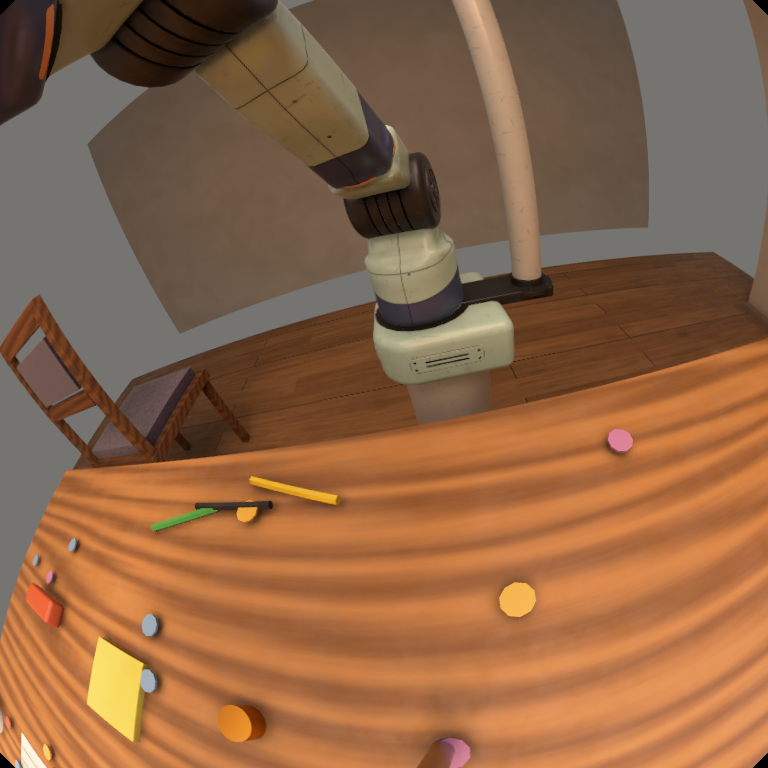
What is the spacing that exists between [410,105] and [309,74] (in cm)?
287.8

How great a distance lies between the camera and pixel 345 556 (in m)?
0.292

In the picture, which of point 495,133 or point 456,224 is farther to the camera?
point 456,224

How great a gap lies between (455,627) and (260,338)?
2.655m

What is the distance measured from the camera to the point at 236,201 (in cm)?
255.6

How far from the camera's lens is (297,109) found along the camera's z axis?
0.600 feet

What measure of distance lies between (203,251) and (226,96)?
3476 millimetres

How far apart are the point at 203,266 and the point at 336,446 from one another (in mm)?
3487

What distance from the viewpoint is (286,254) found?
116.49 inches

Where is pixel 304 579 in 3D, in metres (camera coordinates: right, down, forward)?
(-0.082, 0.201, 0.281)

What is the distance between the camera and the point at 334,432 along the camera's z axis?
1.494 meters

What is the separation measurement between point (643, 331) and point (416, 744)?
200.8cm

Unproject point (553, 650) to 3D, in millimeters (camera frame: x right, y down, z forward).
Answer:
(137, 216, 170)

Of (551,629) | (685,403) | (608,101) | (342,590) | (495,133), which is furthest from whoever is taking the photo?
(608,101)

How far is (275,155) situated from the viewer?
7.529 feet

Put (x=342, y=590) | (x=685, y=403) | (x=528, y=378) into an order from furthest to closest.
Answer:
1. (x=528, y=378)
2. (x=685, y=403)
3. (x=342, y=590)

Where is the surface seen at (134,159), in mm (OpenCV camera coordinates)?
(-2640, -2375, 2057)

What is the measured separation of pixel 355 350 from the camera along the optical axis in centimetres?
198.4

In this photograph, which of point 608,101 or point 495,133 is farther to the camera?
point 608,101

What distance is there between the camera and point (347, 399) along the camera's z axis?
1650 mm

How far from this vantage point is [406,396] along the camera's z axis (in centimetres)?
154.8

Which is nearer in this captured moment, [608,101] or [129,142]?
[608,101]

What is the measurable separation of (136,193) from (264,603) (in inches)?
158.02
